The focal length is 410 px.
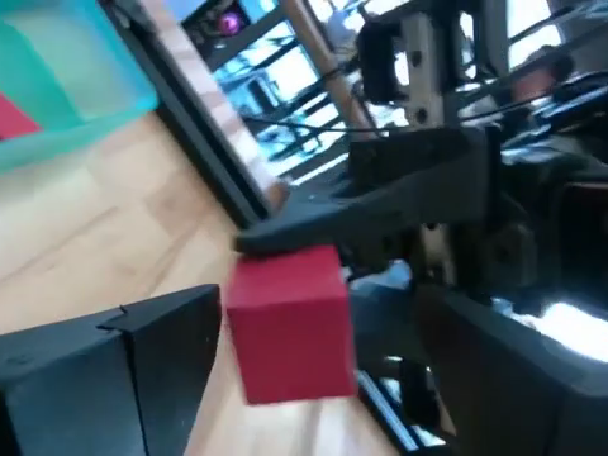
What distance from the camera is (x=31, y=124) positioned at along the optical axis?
25.9 centimetres

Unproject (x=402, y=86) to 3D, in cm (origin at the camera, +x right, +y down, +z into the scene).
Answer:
(4.0, -5.8, 17.1)

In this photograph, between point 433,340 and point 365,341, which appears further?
point 365,341

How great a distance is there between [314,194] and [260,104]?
2.495m

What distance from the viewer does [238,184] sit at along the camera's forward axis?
0.484 metres

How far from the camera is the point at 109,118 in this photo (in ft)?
0.904

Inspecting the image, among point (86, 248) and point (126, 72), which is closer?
point (86, 248)

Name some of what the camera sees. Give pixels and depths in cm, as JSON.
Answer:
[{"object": "cube", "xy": [290, 322], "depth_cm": 9.5}]

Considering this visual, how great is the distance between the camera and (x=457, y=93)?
0.152 meters

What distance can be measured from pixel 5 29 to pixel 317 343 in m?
0.354

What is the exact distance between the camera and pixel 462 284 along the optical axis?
6.32 inches

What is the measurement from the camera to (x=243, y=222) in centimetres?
46.6

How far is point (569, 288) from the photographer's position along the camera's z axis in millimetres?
153

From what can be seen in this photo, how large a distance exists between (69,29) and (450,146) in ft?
1.100

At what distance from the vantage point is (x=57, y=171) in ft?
0.949

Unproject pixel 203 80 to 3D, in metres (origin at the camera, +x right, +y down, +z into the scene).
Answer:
(-0.134, -0.195, 0.537)

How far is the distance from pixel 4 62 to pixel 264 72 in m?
2.344

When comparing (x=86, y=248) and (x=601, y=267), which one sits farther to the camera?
(x=86, y=248)
